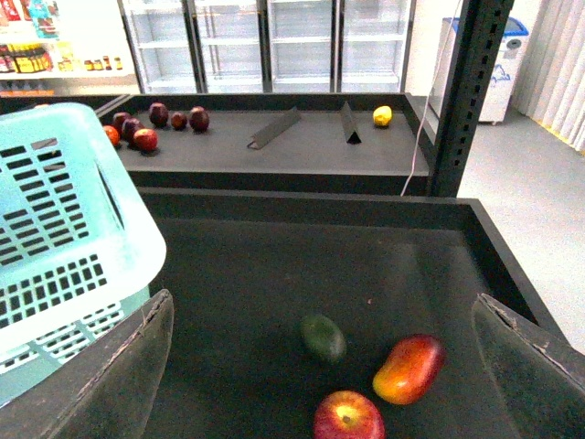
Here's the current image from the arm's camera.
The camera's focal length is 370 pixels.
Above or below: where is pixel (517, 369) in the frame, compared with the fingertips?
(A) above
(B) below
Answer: B
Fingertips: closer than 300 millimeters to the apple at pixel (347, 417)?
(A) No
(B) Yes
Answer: A
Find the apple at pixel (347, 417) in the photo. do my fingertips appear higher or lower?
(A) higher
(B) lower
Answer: A
